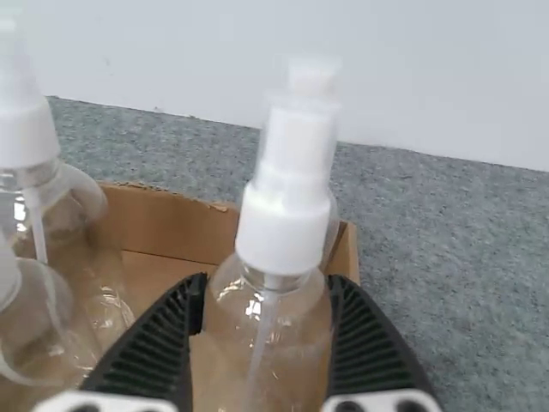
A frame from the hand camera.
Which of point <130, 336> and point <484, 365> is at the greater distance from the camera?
Point <484, 365>
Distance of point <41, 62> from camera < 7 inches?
Nope
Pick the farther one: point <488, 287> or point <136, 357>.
Point <488, 287>
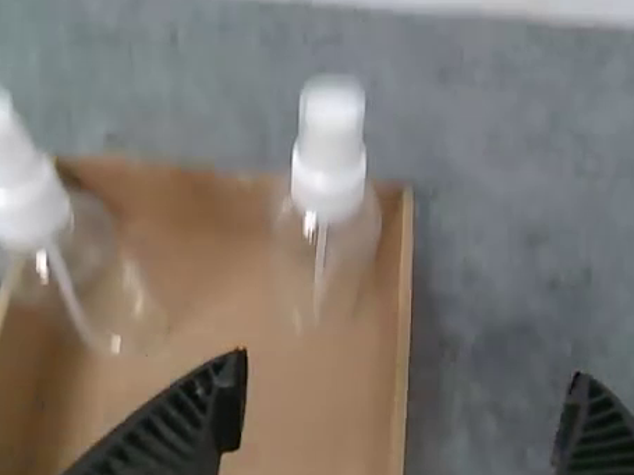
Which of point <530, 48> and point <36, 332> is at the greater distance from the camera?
Point <530, 48>
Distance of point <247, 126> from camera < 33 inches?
Yep
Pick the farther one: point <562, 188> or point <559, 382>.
Point <562, 188>
